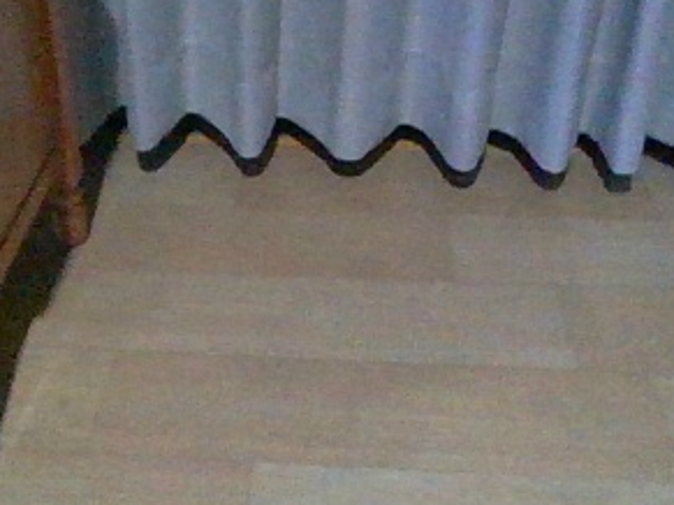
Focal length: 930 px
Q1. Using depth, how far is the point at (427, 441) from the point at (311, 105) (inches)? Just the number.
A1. 18.0

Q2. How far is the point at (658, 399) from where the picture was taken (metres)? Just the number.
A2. 0.876

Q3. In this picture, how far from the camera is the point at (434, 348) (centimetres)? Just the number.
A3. 91.4

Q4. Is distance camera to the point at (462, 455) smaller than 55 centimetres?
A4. No

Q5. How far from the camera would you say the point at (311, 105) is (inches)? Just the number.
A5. 43.5

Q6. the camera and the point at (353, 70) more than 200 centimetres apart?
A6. No

